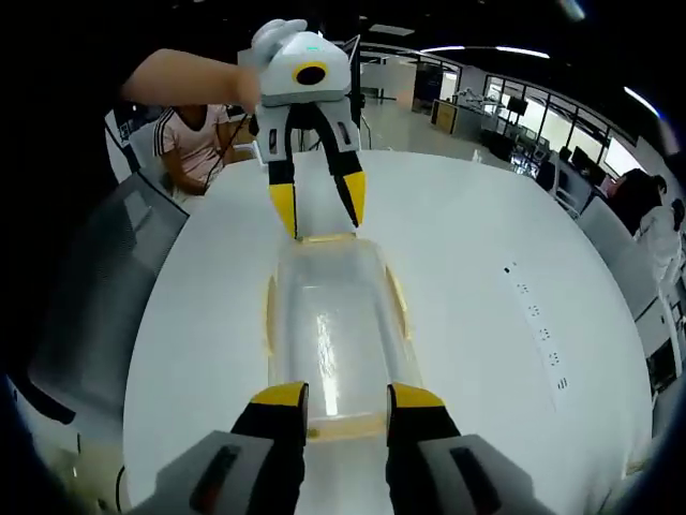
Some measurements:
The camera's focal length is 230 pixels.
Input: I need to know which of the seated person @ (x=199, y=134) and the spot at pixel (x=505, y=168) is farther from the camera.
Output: the spot at pixel (x=505, y=168)
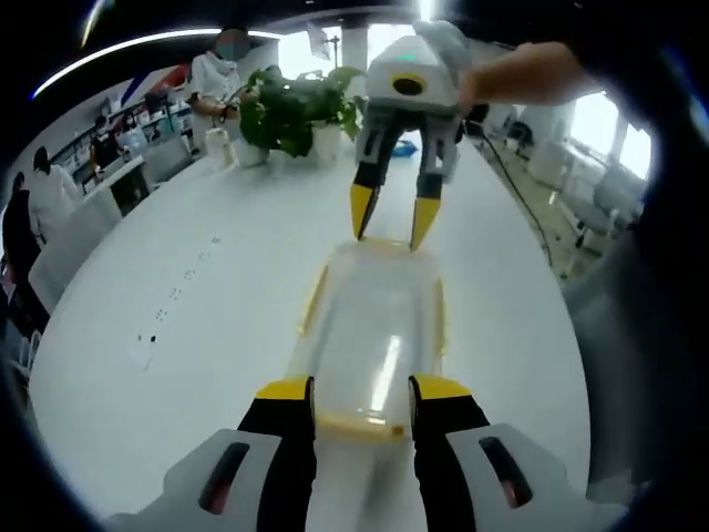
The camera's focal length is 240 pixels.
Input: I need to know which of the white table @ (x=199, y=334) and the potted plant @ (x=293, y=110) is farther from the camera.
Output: the potted plant
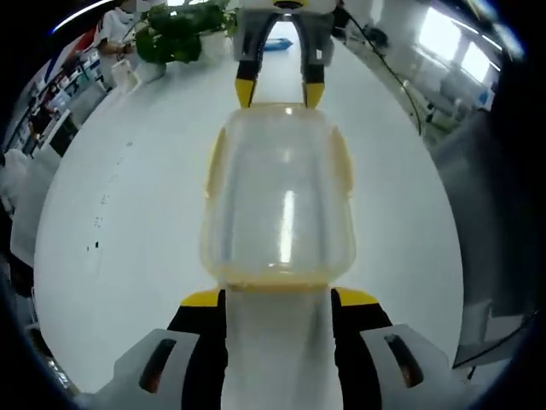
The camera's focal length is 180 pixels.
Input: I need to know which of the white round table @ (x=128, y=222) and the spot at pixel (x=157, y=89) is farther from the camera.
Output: the spot at pixel (x=157, y=89)
